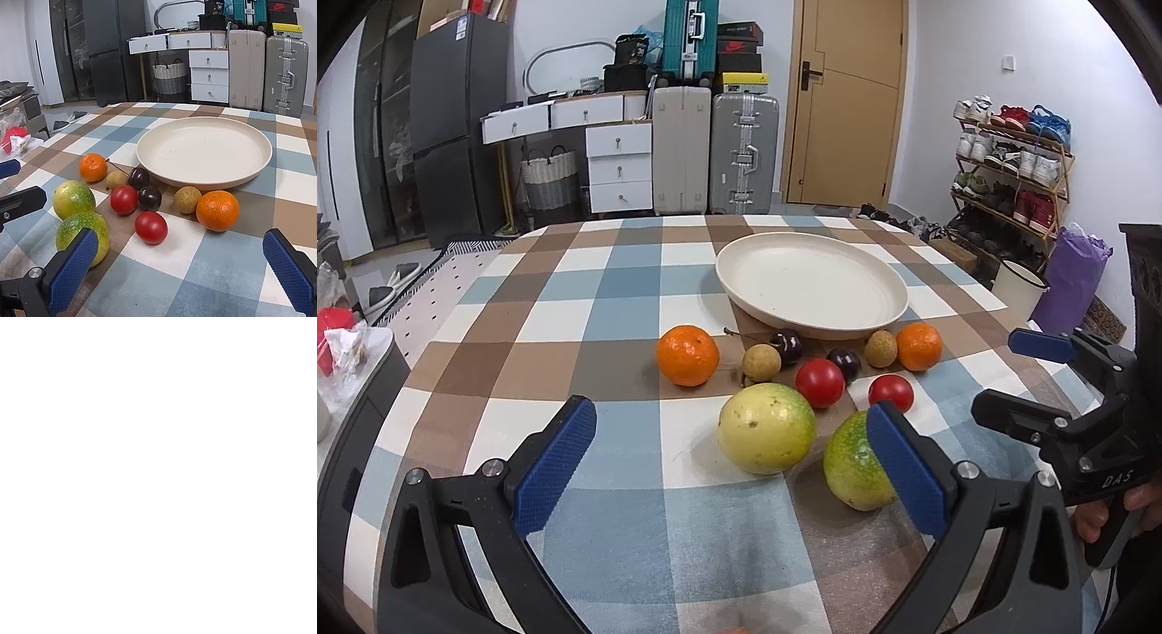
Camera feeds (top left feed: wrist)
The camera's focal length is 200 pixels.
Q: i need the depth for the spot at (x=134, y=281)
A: ~0.163 m
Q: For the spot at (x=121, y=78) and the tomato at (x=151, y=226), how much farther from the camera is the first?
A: ~2.145 m
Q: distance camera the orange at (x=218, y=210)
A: ~0.184 m
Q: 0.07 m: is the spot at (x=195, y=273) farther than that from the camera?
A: yes
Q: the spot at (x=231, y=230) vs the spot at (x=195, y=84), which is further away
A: the spot at (x=195, y=84)
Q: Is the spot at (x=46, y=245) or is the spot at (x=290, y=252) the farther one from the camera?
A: the spot at (x=46, y=245)
